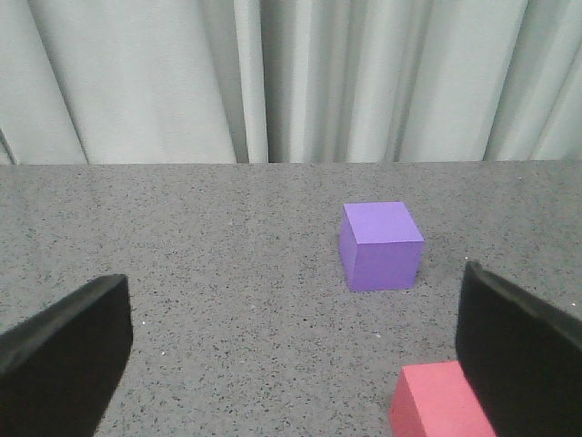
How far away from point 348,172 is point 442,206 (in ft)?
0.42

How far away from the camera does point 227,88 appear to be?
58.2cm

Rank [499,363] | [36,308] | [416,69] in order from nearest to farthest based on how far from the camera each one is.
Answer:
[499,363] < [36,308] < [416,69]

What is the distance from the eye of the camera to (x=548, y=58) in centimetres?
55.9

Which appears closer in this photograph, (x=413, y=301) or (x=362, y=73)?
(x=413, y=301)

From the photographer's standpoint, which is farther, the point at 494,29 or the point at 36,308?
the point at 494,29

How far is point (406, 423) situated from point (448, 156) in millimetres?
433

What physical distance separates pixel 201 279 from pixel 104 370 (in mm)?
355

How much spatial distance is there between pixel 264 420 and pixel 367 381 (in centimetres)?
8.4

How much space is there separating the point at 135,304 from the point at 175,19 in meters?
0.31

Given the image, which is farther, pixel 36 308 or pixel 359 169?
pixel 359 169

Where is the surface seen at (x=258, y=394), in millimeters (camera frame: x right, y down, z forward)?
(-25, 146, 335)

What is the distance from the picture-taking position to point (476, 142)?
0.62 metres

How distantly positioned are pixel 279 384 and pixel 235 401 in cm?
3.4

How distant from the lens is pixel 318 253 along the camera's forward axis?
0.47 meters

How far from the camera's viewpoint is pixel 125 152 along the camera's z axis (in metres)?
0.60

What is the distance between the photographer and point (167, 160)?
0.61 m

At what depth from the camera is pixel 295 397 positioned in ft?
1.09

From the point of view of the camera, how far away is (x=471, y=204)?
54.8cm

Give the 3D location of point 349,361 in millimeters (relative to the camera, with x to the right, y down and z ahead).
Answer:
(46, 131, 359)

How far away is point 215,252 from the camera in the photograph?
463 millimetres

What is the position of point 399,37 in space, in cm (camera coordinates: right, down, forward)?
(13.1, -19.4, 54.2)

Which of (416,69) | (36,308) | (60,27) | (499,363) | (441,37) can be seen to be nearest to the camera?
(499,363)
